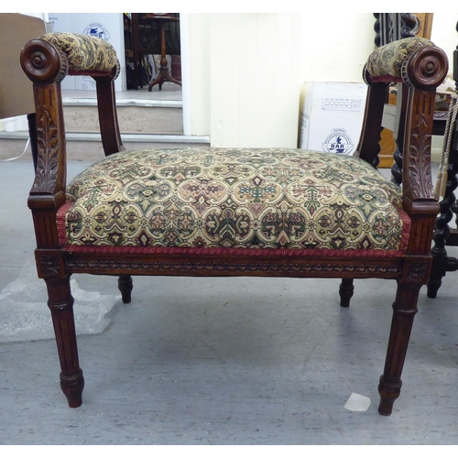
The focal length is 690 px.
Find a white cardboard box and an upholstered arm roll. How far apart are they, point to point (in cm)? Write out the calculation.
White cardboard box: at (332, 116), depth ≈ 287.5 cm
Upholstered arm roll: at (84, 52), depth ≈ 117.2 cm
Offset across the image ≈ 69.4 cm
Depth offset = 287.5 - 117.2 = 170.3 cm
Distance = √(offset across the image² + depth offset²) = √(69.4² + 170.3²) = 183.9 cm
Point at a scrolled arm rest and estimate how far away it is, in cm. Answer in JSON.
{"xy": [399, 58], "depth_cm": 109.6}
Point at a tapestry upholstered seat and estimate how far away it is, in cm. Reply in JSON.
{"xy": [234, 201], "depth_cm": 108.0}
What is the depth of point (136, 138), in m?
3.120
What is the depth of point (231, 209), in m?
1.077
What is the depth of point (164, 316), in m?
1.558
